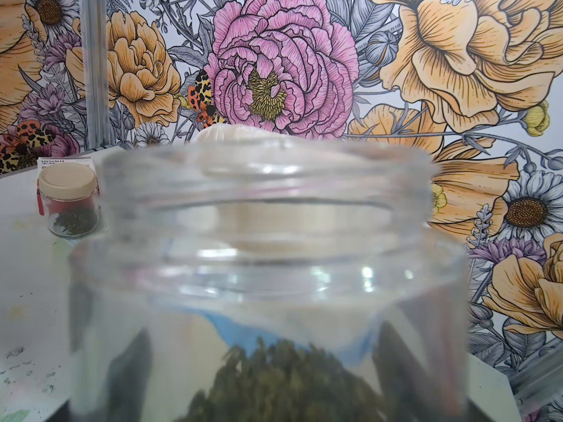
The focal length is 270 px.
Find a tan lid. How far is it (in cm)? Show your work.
Location: (66, 179)
Endpoints: (67, 162), (67, 200)
Apparent size = 200 - 162 = 38 px
Physical size ≈ 6.5 cm
Distance = focal length * physical size / apparent size = 270 * 6.5 / 38 = 46.2 cm
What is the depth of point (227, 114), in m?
0.613
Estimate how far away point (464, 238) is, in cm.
50.7
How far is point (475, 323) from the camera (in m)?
0.558
